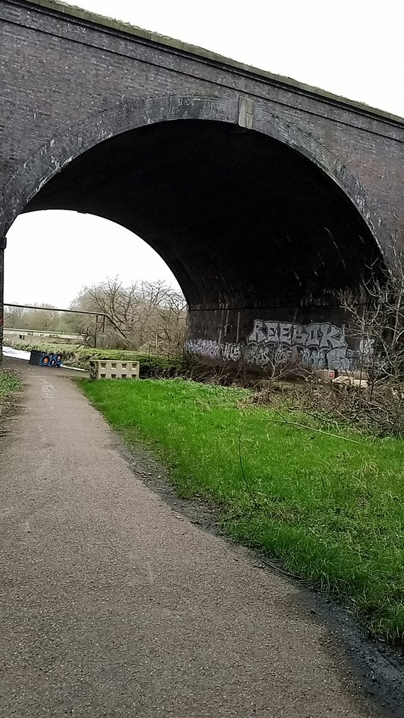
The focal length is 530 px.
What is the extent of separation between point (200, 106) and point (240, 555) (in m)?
10.7

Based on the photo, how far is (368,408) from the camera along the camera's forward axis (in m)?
8.57

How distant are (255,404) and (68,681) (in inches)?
339

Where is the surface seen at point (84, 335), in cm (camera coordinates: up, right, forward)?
(140, -695, 3166)

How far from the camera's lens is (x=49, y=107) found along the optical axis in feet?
34.7

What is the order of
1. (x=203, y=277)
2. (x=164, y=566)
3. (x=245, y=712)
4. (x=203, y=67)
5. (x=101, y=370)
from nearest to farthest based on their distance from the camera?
(x=245, y=712), (x=164, y=566), (x=203, y=67), (x=101, y=370), (x=203, y=277)

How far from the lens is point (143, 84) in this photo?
11.3 metres

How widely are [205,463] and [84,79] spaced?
8843mm

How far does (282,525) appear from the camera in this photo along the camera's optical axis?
4090 mm

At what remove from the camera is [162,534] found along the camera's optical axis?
4016 mm

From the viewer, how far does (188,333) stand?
23672 millimetres

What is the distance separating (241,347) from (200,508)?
1522cm

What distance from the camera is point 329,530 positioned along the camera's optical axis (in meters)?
4.04

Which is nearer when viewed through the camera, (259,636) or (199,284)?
(259,636)

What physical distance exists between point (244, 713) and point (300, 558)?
60.7 inches

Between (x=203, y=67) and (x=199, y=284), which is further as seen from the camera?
(x=199, y=284)

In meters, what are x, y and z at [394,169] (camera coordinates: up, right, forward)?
(5.21, 5.28, 14.69)

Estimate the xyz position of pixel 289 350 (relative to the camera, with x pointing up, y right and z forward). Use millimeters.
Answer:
(288, 2901, 17734)

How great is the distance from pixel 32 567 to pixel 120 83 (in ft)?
34.6

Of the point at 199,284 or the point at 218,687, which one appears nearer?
the point at 218,687

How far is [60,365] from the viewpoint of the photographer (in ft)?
77.4

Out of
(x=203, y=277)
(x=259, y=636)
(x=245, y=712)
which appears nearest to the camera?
(x=245, y=712)

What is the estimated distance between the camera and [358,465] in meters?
5.84
